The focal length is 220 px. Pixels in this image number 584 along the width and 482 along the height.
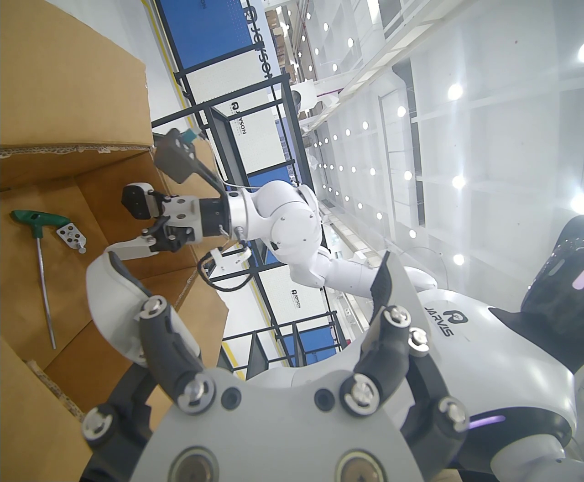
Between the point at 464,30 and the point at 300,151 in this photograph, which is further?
the point at 464,30

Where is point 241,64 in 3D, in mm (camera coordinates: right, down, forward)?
(-454, -2150, 2516)

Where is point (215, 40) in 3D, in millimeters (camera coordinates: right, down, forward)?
(-733, -2359, 2386)

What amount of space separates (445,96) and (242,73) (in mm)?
3762

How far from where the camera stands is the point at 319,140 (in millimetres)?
6698

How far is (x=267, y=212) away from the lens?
32.4 centimetres

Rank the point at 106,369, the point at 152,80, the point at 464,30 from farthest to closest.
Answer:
the point at 464,30 → the point at 152,80 → the point at 106,369

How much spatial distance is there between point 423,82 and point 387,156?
162.8cm

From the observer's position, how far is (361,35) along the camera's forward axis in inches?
162.29

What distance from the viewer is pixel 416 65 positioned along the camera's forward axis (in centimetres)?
398.7

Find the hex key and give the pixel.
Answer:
(27, 219)

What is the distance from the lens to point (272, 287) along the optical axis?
3.447m

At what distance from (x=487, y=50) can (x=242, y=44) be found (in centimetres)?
363.0

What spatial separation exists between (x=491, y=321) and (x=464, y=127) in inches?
196.82

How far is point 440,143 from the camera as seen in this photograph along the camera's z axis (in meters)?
4.147

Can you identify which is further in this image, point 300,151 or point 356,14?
point 356,14

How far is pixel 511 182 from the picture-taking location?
3.335 m

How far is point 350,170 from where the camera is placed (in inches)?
260.59
